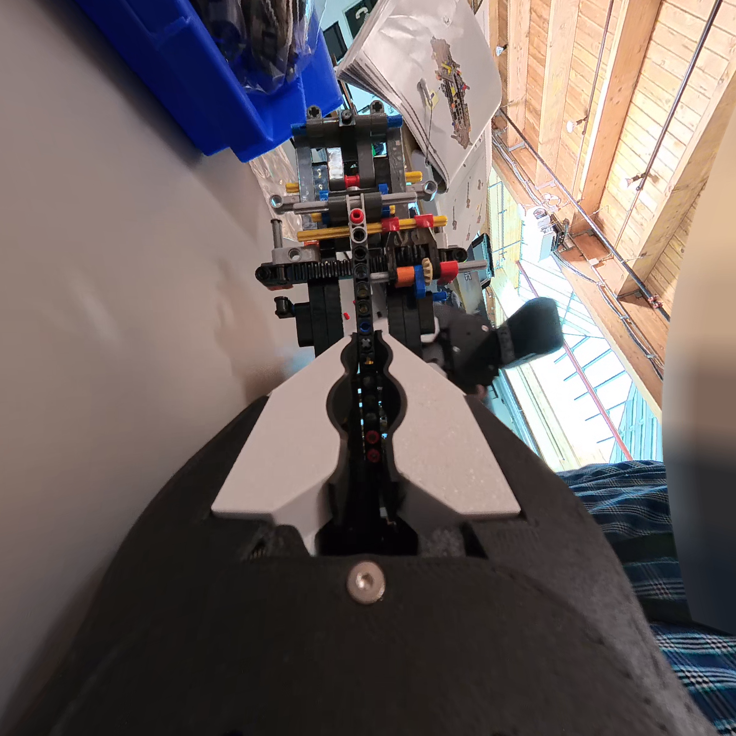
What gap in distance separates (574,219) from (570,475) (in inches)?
217.57

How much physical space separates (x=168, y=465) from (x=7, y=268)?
0.08 meters

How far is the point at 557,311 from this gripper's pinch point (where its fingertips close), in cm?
16.8

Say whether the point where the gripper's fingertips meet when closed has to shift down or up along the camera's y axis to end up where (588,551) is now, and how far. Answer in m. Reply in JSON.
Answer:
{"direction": "down", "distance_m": 0.049}

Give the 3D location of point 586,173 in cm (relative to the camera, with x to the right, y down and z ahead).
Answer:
(275.0, -245.5, 388.9)

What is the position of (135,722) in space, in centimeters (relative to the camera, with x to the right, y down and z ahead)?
(-2.8, 4.2, 3.7)

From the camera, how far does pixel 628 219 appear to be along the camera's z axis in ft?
12.70

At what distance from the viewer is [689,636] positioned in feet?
0.70

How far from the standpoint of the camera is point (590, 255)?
4.62 meters

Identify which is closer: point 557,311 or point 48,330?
point 48,330

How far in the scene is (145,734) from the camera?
3.6cm

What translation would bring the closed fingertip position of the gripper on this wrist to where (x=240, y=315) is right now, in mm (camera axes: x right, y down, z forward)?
(-81, -18, 45)

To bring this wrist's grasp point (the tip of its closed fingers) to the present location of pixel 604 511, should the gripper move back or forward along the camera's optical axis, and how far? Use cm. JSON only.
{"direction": "forward", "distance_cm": 17.1}

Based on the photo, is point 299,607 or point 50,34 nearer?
point 299,607

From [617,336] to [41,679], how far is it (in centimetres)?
527.3

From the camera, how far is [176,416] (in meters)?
0.13

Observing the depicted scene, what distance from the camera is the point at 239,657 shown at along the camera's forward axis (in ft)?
0.14

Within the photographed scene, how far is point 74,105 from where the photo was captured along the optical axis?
13.3cm

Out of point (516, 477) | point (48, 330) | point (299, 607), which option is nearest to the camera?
point (299, 607)

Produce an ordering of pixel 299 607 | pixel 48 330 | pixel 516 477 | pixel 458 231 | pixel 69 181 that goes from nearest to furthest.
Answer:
pixel 299 607
pixel 516 477
pixel 48 330
pixel 69 181
pixel 458 231

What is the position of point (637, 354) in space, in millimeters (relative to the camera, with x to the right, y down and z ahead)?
(3434, -174, 3938)

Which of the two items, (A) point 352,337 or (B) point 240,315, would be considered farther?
(B) point 240,315

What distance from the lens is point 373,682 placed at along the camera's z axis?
40 millimetres

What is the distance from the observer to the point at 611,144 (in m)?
3.62

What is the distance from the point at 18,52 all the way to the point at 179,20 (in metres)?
0.07

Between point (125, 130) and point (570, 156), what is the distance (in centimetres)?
624.7
